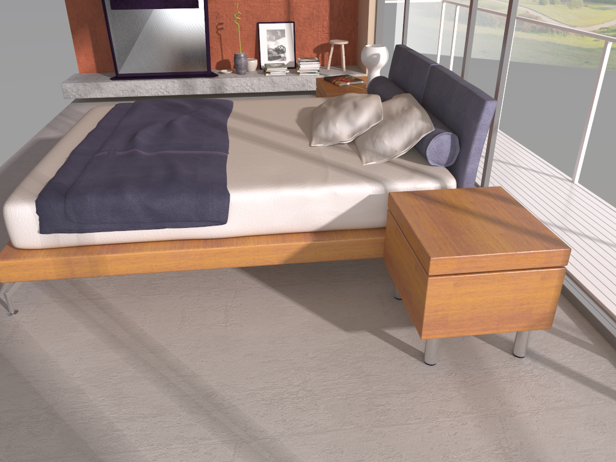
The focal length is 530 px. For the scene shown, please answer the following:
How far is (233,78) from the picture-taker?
6.29 meters

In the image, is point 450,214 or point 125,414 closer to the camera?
point 125,414

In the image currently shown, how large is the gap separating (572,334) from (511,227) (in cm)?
68

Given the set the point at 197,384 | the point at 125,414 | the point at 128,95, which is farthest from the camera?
the point at 128,95

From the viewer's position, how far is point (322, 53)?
22.4 feet

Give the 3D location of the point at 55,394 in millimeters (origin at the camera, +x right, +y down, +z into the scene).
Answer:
(-1023, 662, 2162)

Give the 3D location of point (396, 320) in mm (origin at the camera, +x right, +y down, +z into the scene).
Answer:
(426, 432, 2582)

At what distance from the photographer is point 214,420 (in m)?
2.04

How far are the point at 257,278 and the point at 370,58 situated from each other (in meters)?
2.26

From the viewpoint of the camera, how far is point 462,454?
1.89 meters

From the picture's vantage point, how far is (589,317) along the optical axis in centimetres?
254

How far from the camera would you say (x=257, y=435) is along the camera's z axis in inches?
77.7

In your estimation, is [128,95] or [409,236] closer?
[409,236]

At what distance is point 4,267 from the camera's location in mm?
2525

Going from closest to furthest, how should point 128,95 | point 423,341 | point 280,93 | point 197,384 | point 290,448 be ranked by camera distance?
point 290,448 → point 197,384 → point 423,341 → point 128,95 → point 280,93

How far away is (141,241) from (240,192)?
1.81 feet

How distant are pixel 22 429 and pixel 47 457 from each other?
7.8 inches

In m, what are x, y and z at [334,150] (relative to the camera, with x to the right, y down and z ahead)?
(0.15, -0.46, 3.07)

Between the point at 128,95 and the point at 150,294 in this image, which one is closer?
the point at 150,294

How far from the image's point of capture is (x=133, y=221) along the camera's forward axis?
99.3 inches

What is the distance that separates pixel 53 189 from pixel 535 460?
235 centimetres

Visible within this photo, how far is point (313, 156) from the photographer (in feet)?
9.77

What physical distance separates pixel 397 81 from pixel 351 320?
81.3 inches
